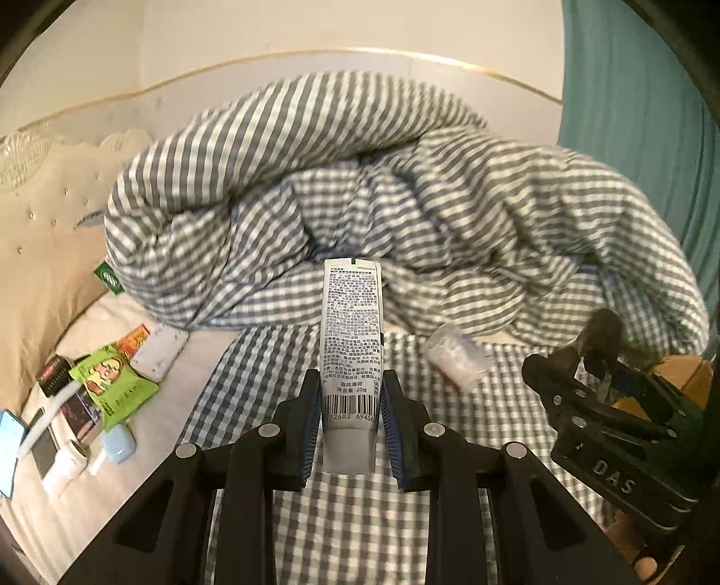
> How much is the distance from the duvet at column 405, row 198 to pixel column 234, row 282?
~27.3 cm
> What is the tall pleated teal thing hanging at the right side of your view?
A curtain
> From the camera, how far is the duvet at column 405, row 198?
~36.6 cm
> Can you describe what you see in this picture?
A gripper holds up a white tube with printed text and a barcode over a bed with checkered bedding, with snacks and small items scattered on the left and another black gripper on the right.
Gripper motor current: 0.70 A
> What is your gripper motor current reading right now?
0.70 A
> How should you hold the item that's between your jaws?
Gently, without squeezing it hard
